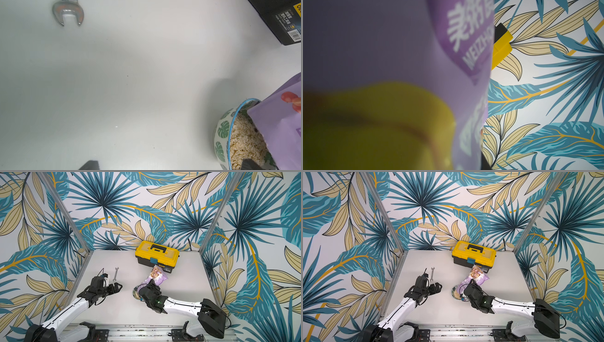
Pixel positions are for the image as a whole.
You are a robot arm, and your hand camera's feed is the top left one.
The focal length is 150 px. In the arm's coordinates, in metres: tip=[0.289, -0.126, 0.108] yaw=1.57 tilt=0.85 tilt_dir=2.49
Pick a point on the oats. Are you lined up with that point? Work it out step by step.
Oats: at (245, 144)
Where the gripper would land if lowered vertically: (122, 139)
Gap right in the image ≈ 0.172 m
Gap up in the image ≈ -0.018 m
Image right, in the arm's axes = (cos(yaw), sin(yaw)) = (cos(1.57), sin(1.57)) = (0.001, 1.000)
Image up, in the arm's axes = (-sin(yaw), cos(yaw)) = (-1.000, 0.001)
Move = gap right · image right + gap up · image up = 0.172 · (0.001, 1.000) + (-0.018) · (-1.000, 0.001) = (0.018, 0.172) m
New position = tip + move = (0.289, -0.126) + (0.018, 0.172) = (0.307, 0.046) m
Distance to move = √(0.018² + 0.172²) = 0.173 m
Lined up (within 0.02 m)? 0.173 ≥ 0.02, so no
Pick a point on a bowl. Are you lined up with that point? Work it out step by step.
Bowl: at (220, 132)
Where the gripper would land if lowered vertically: (122, 139)
Gap right in the image ≈ 0.122 m
Gap up in the image ≈ 0.002 m
Image right, in the arm's axes = (cos(yaw), sin(yaw)) = (cos(1.57), sin(1.57)) = (0.001, 1.000)
Image up, in the arm's axes = (-sin(yaw), cos(yaw)) = (-1.000, 0.001)
Move = gap right · image right + gap up · image up = 0.122 · (0.001, 1.000) + 0.002 · (-1.000, 0.001) = (-0.002, 0.122) m
New position = tip + move = (0.289, -0.126) + (-0.002, 0.122) = (0.287, -0.004) m
Distance to move = √((-0.002)² + 0.122²) = 0.122 m
Lined up (within 0.02 m)? 0.122 ≥ 0.02, so no
